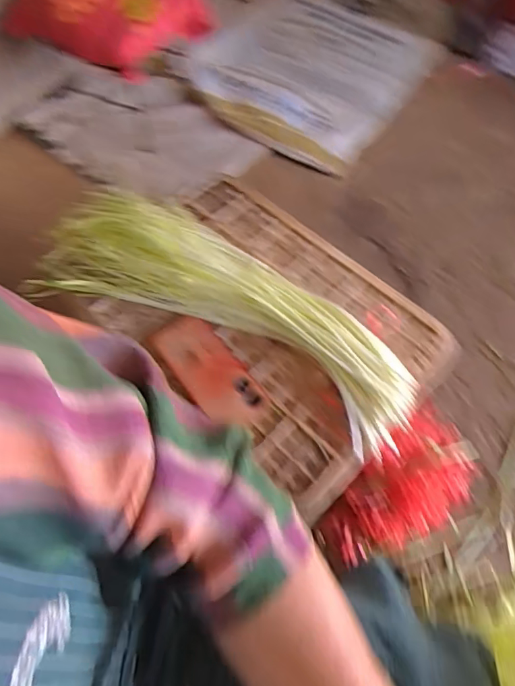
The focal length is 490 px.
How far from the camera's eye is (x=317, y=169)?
1127 mm

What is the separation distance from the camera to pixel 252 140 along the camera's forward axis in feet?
3.999

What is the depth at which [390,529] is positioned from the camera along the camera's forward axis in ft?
2.384

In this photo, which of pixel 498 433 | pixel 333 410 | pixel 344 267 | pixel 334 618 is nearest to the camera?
pixel 334 618

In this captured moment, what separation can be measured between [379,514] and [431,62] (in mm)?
1231

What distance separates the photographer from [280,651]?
257 millimetres

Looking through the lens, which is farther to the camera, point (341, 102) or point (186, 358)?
point (341, 102)

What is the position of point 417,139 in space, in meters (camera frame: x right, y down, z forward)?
(0.364, -0.463, 1.109)

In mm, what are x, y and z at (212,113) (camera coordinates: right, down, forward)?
(-110, -565, 1198)

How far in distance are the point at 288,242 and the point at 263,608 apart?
1.776 feet

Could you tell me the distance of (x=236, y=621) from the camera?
0.896 feet

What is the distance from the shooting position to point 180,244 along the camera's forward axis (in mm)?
652

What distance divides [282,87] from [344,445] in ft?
3.434

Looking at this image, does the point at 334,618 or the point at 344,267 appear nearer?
the point at 334,618

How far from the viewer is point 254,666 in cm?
26.8

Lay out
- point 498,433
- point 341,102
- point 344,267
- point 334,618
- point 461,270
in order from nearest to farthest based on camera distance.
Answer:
point 334,618
point 344,267
point 498,433
point 461,270
point 341,102

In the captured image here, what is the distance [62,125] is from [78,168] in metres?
0.143

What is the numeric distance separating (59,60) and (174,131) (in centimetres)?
26.2

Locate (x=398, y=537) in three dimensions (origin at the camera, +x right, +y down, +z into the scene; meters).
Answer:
(0.211, 0.291, 0.728)

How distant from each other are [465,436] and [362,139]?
2.631 ft

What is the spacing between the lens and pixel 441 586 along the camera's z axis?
730 millimetres

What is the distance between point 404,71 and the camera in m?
1.402

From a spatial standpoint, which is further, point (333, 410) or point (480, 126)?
point (480, 126)
